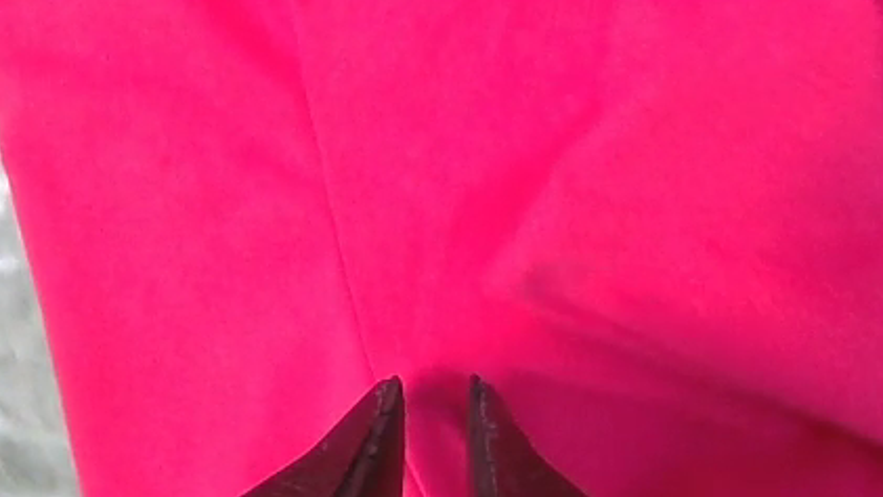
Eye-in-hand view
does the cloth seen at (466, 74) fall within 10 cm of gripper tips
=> yes
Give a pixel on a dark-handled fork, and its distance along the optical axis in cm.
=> I don't see the dark-handled fork anywhere in the frame.
